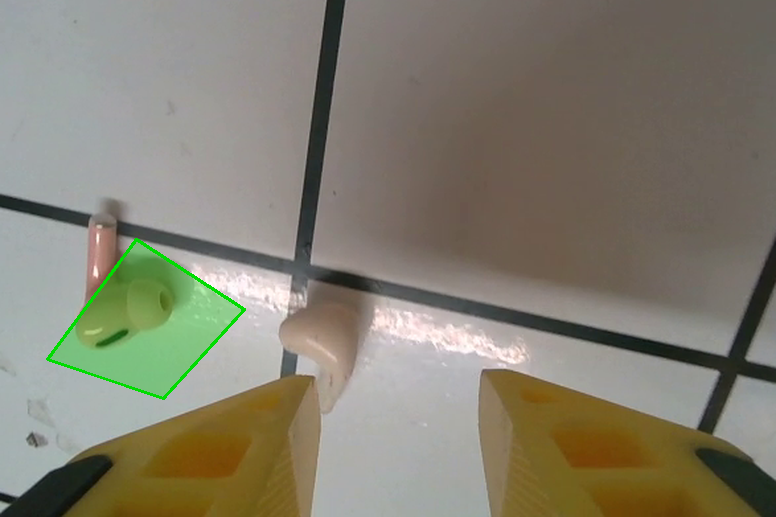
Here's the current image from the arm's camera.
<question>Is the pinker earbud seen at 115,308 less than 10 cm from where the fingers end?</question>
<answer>yes</answer>
